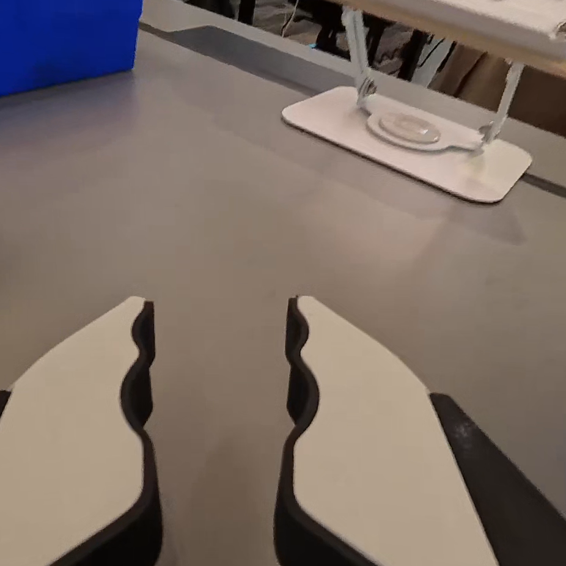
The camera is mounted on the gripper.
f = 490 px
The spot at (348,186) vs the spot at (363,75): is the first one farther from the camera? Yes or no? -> no
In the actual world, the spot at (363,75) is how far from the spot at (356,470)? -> 54cm
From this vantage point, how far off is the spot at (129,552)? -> 6cm
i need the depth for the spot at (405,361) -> 28cm
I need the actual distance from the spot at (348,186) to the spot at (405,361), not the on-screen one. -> 20cm
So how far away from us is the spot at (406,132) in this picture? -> 53cm
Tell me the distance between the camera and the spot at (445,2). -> 38cm
